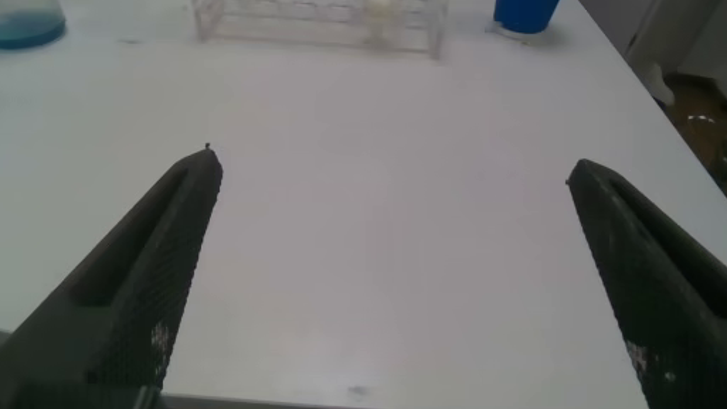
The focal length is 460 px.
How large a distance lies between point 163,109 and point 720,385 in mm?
377

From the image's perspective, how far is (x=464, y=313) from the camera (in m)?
0.254

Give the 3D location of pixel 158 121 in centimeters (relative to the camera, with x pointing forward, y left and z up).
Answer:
(35.2, 15.9, 6.5)

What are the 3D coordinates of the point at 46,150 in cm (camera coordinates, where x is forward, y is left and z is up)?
(32.1, 22.6, 3.8)

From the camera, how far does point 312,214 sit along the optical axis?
29.6 cm

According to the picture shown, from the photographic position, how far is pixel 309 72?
1.353 ft

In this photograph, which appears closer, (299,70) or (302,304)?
(302,304)

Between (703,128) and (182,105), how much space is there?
5.769 ft

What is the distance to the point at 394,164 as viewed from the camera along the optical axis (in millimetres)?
333

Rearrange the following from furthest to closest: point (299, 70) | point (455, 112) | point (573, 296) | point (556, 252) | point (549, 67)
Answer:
point (549, 67)
point (299, 70)
point (455, 112)
point (556, 252)
point (573, 296)

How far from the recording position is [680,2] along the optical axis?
4.731 feet

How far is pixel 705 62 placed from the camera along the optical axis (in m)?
1.730

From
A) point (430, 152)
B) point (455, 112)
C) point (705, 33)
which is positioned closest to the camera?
point (430, 152)

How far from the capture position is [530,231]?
298mm

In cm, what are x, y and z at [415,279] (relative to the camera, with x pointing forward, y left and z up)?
(26.7, -3.0, -4.3)

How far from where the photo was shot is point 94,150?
32.4 cm

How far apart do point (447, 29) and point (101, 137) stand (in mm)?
356

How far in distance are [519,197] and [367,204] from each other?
105mm

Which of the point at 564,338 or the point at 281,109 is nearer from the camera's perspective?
the point at 564,338

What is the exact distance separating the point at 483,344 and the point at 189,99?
29.2cm

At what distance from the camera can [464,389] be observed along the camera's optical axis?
0.738 feet

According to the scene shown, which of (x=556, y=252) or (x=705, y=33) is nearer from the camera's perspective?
(x=556, y=252)

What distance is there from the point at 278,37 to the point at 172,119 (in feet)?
0.500
